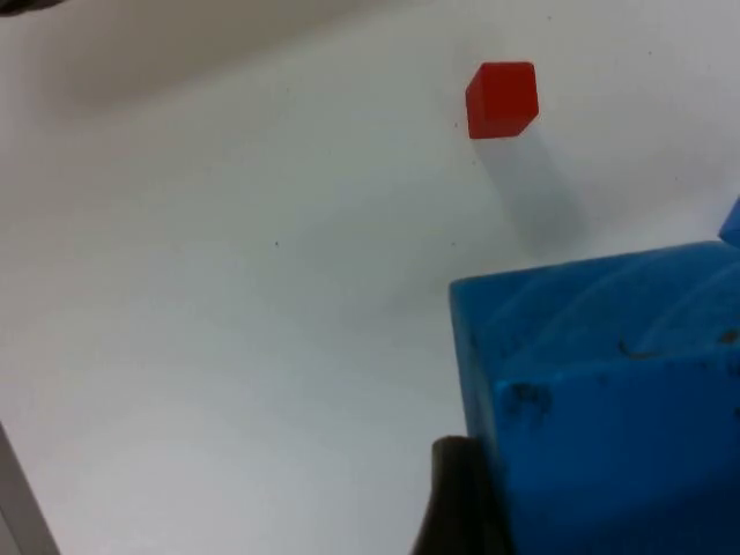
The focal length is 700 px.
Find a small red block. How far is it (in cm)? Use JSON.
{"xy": [502, 103], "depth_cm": 35.6}
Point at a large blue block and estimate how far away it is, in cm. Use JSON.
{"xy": [599, 364], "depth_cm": 8.9}
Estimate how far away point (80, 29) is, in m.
0.357
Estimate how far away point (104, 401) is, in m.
0.331
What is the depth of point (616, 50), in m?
0.402
